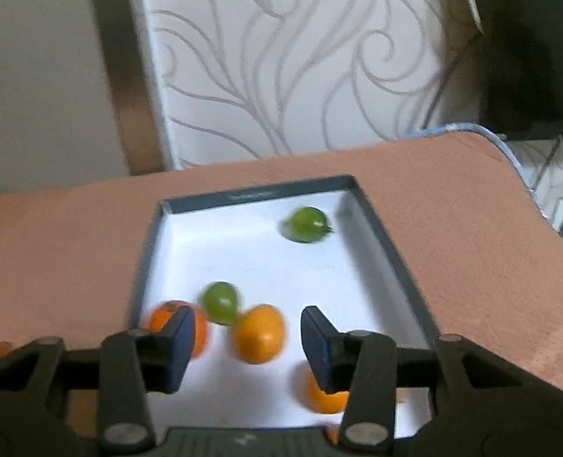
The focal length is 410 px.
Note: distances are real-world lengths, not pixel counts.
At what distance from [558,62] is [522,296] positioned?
1.388 feet

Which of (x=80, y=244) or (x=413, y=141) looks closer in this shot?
(x=80, y=244)

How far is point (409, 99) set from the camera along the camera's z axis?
583 millimetres

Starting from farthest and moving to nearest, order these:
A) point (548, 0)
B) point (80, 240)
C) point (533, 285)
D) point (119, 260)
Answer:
point (548, 0), point (80, 240), point (119, 260), point (533, 285)

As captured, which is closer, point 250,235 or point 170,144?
point 250,235

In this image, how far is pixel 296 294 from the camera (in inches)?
11.80

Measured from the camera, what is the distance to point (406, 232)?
359 mm

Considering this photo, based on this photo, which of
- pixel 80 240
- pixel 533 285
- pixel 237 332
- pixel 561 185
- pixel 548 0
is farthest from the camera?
pixel 561 185

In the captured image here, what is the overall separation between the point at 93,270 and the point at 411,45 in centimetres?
51.0

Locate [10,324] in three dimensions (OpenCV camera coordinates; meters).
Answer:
(-0.224, 0.083, 0.282)

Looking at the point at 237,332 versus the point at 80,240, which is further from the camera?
the point at 80,240

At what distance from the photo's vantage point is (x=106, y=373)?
0.236 feet

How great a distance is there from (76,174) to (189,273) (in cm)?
33.1

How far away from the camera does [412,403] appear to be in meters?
0.200

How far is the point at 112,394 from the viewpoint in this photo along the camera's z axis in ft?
0.214

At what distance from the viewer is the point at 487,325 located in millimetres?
258

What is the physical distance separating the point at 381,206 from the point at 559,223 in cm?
61.9

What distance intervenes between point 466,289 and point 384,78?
0.381 m

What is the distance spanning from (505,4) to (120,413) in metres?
0.588

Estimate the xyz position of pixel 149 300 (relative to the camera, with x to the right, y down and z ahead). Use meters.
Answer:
(-0.090, 0.050, 0.269)

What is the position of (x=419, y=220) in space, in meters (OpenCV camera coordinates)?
(0.130, -0.007, 0.373)

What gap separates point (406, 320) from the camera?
249 millimetres

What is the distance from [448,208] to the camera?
38.6 centimetres
